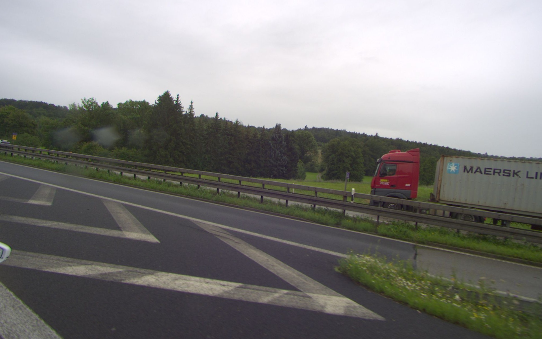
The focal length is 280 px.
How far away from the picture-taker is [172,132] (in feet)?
229

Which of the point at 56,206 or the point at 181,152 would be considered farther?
the point at 181,152

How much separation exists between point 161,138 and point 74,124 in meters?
29.7

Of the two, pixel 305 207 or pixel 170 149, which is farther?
pixel 170 149

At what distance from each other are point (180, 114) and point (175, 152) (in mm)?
11704

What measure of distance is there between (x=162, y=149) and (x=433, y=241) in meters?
67.9

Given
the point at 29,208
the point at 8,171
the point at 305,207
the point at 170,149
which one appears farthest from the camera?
the point at 170,149

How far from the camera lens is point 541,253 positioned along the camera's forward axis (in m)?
8.12

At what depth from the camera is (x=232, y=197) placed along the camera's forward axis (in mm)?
13005

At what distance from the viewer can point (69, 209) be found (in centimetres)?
706

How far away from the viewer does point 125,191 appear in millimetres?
12785

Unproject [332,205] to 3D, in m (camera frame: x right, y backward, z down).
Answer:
(2.49, -11.43, 1.12)

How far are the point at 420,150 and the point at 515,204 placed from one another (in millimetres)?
5058

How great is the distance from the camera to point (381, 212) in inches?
419

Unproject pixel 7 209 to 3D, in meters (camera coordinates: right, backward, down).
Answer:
(-5.92, -6.23, 0.70)

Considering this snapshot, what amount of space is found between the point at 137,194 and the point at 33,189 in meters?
3.49

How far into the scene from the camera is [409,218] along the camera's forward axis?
10.1 meters

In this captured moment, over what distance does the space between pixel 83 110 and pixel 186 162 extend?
1373 inches

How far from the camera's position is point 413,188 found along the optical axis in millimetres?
15943

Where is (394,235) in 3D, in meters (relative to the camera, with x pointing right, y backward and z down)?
(4.19, -9.52, 1.93)

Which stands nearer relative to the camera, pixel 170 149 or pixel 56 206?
pixel 56 206

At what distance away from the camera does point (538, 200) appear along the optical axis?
44.6ft

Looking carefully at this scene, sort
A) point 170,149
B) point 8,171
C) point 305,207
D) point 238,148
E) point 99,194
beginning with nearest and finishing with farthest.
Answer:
1. point 99,194
2. point 305,207
3. point 8,171
4. point 170,149
5. point 238,148
